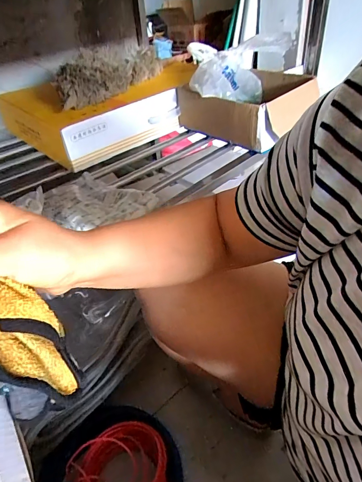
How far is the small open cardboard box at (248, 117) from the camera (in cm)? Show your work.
Endpoints: (177, 89), (316, 100)
True size ≈ 37.0 cm
Size in pixels = √((316 - 177)² + (100 - 89)²) = 139 px
Focal length ≈ 340 px
Depth = focal length · true size / size in pixels = 340 · 37.0 / 139 = 90.5 cm
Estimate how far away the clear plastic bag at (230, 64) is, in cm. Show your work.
Endpoints: (190, 88), (290, 35)
True size ≈ 30.3 cm
Size in pixels = √((290 - 190)² + (88 - 35)²) = 113 px
Depth = focal length · true size / size in pixels = 340 · 30.3 / 113 = 91.2 cm
